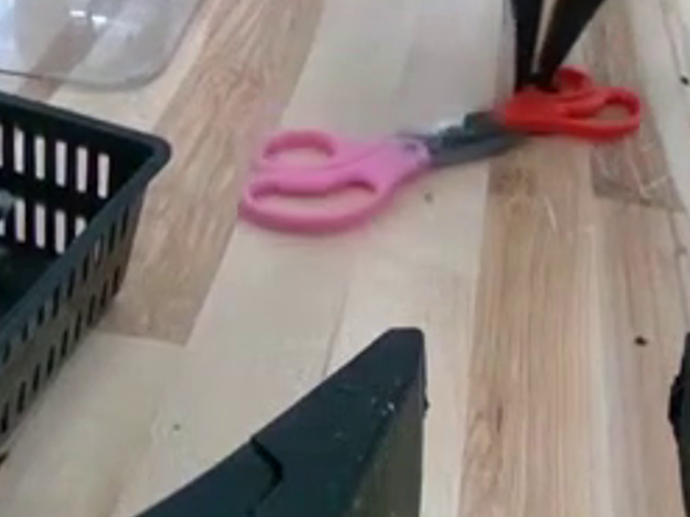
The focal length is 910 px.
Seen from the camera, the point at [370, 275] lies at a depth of 31 cm.
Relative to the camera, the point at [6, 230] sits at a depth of 30 cm.
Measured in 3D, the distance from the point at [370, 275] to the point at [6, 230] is 12 cm.
